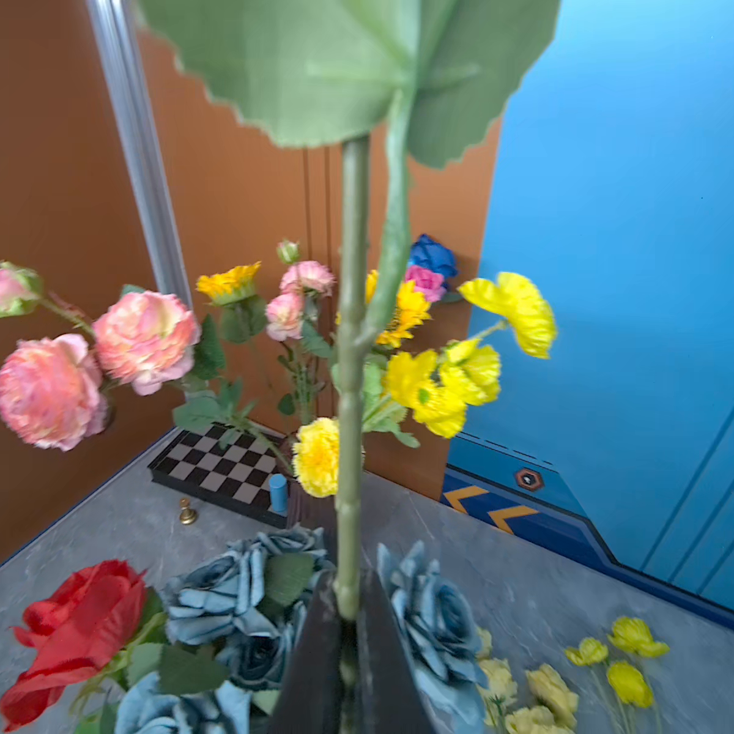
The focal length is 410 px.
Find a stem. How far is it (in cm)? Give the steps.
Position in the image: (355, 148)
Edges: (347, 624), (362, 136)
Apparent size = √((362 - 347)² + (624 - 136)²) = 488 px
Actual size ≈ 8.2 cm
Distance from the camera = focal length × actual size / apparent size = 410 × 8.2 / 488 = 6.9 cm
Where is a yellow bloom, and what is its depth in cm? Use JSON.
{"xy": [510, 296], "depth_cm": 28.1}
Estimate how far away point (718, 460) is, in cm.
52.9
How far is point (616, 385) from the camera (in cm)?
55.1
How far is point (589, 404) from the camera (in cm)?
58.0
